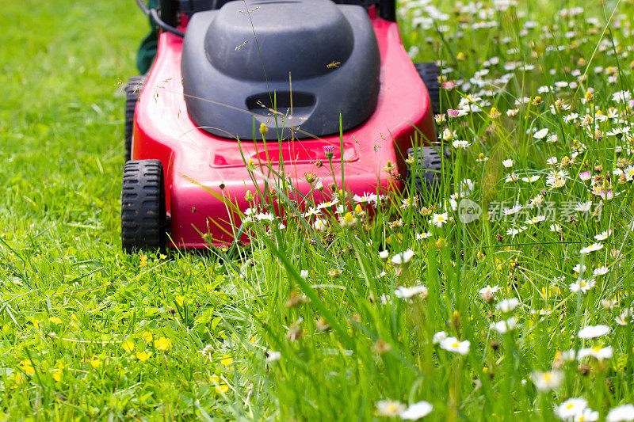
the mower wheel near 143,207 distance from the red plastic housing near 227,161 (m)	0.14
